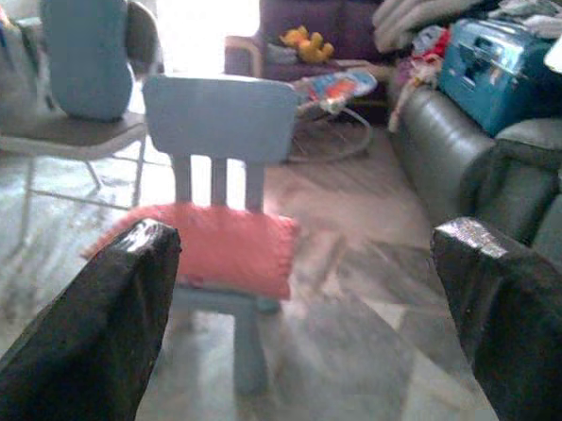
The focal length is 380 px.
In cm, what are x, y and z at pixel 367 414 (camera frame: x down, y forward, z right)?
(46.6, 87.7, 19.8)

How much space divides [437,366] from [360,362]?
0.650 feet

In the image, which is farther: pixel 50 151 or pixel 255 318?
pixel 50 151

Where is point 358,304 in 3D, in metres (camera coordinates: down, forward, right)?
(0.280, 1.149, 0.231)

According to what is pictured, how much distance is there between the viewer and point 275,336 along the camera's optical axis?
1.04 m

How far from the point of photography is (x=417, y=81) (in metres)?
1.62

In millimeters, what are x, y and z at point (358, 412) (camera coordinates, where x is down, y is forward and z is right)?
(462, 882, 178)

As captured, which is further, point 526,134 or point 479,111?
point 479,111

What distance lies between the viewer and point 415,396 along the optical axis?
0.92 metres

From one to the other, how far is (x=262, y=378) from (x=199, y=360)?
0.570 feet

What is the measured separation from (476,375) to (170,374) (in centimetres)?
97.1

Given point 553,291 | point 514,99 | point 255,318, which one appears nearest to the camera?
point 553,291

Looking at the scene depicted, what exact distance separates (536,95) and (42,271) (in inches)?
58.75

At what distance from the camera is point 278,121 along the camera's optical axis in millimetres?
853

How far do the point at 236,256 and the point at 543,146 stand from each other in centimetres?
70.1

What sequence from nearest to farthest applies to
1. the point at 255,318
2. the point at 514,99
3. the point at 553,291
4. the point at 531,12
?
the point at 553,291
the point at 255,318
the point at 514,99
the point at 531,12

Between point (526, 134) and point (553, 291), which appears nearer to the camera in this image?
point (553, 291)

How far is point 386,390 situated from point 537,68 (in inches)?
34.36

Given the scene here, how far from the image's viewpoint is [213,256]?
2.549 feet

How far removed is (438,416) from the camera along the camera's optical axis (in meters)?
0.88

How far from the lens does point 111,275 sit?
6.9cm

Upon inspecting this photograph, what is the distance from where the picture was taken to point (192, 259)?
30.21 inches

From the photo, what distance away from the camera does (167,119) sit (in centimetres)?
87.7
